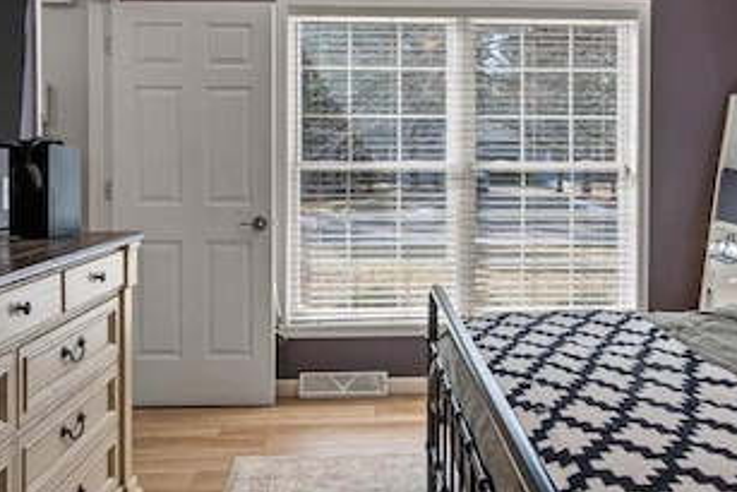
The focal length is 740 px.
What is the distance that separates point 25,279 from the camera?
180 centimetres

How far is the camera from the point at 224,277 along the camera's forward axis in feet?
12.5

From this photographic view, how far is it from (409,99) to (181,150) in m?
1.20

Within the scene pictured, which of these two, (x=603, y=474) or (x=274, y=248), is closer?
(x=603, y=474)

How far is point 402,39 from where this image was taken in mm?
3813

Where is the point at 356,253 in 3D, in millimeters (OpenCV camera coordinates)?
(-57, 27, 3993)

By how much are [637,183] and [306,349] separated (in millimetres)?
1982

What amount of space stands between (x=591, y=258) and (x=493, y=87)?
1.08 meters

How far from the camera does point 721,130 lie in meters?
3.83

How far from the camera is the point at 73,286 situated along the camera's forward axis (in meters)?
2.12

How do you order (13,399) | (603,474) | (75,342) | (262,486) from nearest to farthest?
1. (603,474)
2. (13,399)
3. (75,342)
4. (262,486)

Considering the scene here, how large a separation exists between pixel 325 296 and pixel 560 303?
1.28 m

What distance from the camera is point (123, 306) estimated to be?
2545 mm

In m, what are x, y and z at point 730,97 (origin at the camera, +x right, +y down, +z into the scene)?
(1.95, -0.80, 3.78)

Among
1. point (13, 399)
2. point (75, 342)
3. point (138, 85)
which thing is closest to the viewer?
point (13, 399)

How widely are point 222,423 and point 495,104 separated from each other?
83.3 inches

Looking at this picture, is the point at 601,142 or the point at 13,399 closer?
the point at 13,399

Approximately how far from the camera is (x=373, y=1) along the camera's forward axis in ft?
12.2

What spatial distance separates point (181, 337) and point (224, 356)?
0.24 meters

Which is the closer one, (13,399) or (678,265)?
(13,399)

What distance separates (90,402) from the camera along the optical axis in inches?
90.9

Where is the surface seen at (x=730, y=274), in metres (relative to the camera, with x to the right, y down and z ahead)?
(1.87, 0.14, 3.72)

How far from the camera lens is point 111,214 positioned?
12.3ft
